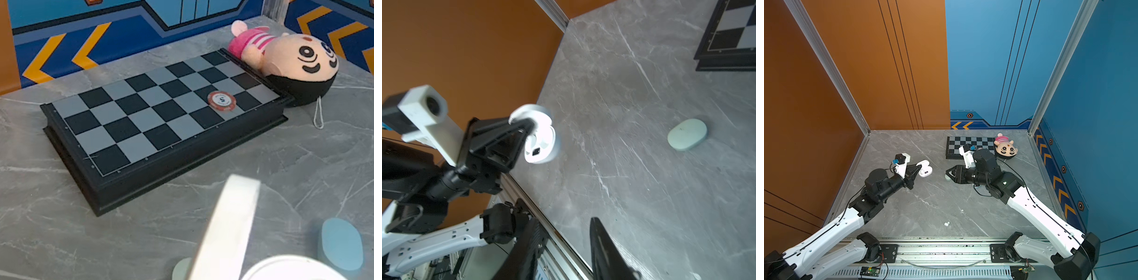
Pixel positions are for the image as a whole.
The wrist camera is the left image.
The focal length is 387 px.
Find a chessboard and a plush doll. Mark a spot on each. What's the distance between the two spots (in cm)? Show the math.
Chessboard: pixel (153, 119), depth ≈ 49.6 cm
Plush doll: pixel (294, 56), depth ≈ 56.4 cm
Offset in the image plane ≈ 21.8 cm
Depth offset = 56.4 - 49.6 = 6.8 cm
Total distance = sqrt(offset in the image plane^2 + depth offset^2) = sqrt(21.8^2 + 6.8^2) = 22.8 cm
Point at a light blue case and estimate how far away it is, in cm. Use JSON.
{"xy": [342, 245], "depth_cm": 38.8}
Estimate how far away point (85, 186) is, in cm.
43.9
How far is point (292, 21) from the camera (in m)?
0.904
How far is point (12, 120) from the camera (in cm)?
52.6
